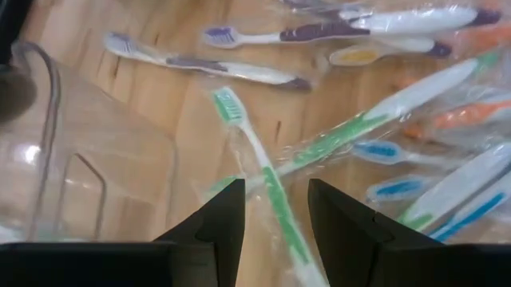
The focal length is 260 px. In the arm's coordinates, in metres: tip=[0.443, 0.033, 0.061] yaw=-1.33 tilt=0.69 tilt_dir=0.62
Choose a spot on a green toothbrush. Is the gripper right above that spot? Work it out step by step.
Green toothbrush: pixel (276, 195)
Spot straight below the gripper: (301, 201)
Error right in the image ≈ -0.017 m
Error up in the image ≈ 0.004 m
Image right, in the arm's axes = (cos(yaw), sin(yaw)) = (cos(-1.33), sin(-1.33)) = (0.238, -0.971)
Image up, in the arm's axes = (-sin(yaw), cos(yaw)) = (0.971, 0.238)
Move = error right * image right + error up * image up = -0.017 * (0.238, -0.971) + 0.004 * (0.971, 0.238) = (0.000, 0.017) m
Target = tip + move = (0.443, 0.033) + (0.000, 0.017) = (0.443, 0.050) m
Length of the move = sqrt(0.000^2 + 0.017^2) = 0.017 m
Lined up (within 0.02 m)? 0.017 < 0.02, so yes
